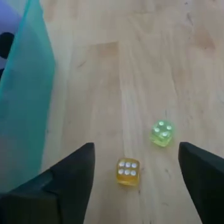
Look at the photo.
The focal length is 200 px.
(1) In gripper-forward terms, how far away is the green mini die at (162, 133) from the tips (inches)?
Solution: around 1.0 inches
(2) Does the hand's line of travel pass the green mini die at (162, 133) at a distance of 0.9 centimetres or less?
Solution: no
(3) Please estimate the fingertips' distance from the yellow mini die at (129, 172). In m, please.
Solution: around 0.020 metres
